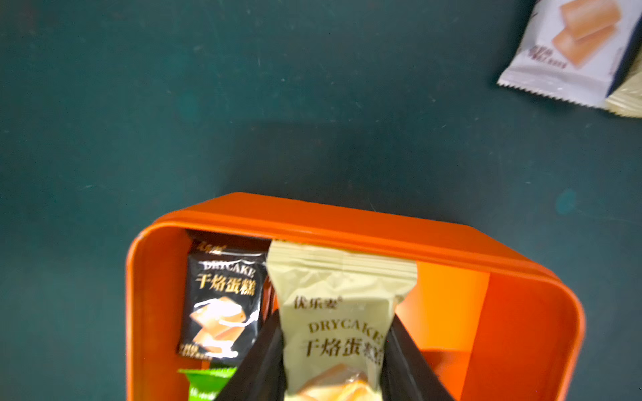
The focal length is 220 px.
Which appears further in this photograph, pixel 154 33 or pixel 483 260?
pixel 154 33

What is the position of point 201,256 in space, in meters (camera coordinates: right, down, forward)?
(-0.065, 0.029, 0.119)

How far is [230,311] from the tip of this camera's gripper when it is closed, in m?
0.057

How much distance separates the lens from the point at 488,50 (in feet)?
0.433

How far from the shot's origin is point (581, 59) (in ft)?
0.375

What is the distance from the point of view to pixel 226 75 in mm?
142

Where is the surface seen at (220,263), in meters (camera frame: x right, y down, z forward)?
(-0.054, 0.032, 0.119)

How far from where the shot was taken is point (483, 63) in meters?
0.133

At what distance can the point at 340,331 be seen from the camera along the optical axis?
0.077 meters

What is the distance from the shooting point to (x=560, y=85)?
0.393 ft

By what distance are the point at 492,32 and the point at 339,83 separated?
9.3 centimetres

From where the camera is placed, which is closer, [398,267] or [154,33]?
[398,267]

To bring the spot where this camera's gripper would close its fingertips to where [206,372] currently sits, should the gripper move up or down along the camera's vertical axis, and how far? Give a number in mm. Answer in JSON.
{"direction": "down", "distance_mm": 43}

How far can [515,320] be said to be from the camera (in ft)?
0.391

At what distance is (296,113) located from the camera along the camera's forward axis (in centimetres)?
14.1

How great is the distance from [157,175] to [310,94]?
0.115 metres

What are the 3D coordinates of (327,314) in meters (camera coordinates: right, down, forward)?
(0.001, 0.038, 0.078)

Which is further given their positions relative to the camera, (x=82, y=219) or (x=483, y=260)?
(x=82, y=219)

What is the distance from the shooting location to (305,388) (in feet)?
0.240

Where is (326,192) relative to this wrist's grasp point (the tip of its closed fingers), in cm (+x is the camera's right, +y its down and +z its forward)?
(0.1, -5.4, 5.0)

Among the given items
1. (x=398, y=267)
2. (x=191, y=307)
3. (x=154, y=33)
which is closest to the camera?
(x=398, y=267)

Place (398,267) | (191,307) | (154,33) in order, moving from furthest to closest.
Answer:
(154,33) > (191,307) > (398,267)

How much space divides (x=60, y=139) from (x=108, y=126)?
1.43 inches

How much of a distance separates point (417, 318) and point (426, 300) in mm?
13

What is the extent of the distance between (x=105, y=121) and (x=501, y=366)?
0.922 ft

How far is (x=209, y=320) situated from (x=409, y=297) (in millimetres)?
121

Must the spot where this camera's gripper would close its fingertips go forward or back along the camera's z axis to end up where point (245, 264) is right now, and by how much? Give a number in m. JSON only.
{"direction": "forward", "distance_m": 0.024}
